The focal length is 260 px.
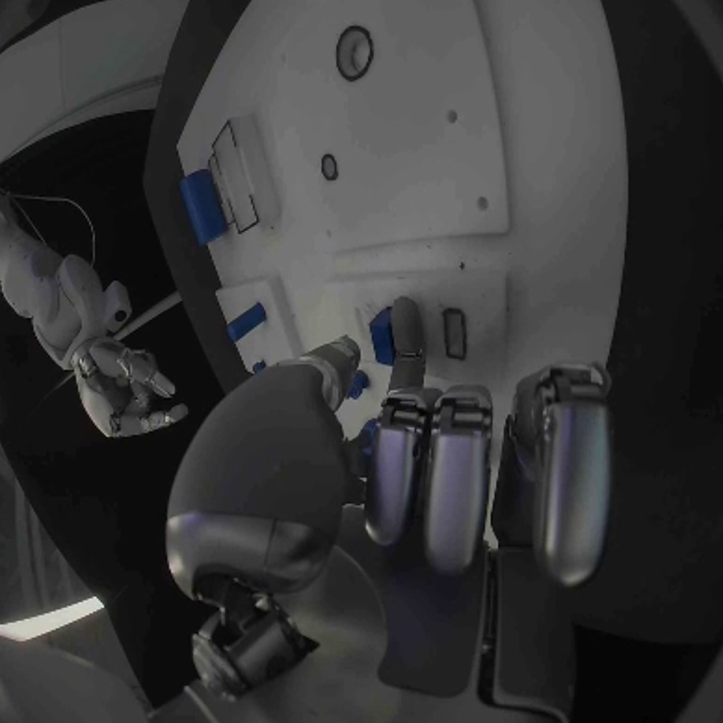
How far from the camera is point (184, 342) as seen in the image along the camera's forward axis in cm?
142.5

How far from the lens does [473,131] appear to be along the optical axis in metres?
0.078

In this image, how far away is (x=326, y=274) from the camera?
18.2 cm

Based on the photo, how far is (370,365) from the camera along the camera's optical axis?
200 millimetres

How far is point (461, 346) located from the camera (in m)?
0.129

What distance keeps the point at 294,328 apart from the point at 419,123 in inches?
7.33

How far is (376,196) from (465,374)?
0.091 m

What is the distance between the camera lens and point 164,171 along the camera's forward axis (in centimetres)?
31.6

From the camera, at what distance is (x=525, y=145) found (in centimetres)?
7.5

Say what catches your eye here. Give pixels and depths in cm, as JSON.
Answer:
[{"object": "small blue peg", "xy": [383, 335], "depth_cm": 13.9}]

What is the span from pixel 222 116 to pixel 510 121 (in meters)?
0.229

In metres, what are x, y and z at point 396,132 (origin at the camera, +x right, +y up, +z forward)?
(0.016, 0.083, 0.096)

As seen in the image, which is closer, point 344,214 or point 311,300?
point 344,214

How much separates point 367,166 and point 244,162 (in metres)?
0.104

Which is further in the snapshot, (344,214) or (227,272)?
(227,272)

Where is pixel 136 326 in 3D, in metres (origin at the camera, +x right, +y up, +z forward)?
(-1.224, 0.157, 1.047)

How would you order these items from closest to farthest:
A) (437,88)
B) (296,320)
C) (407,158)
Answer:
(437,88)
(407,158)
(296,320)

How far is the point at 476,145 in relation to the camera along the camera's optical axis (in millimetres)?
80
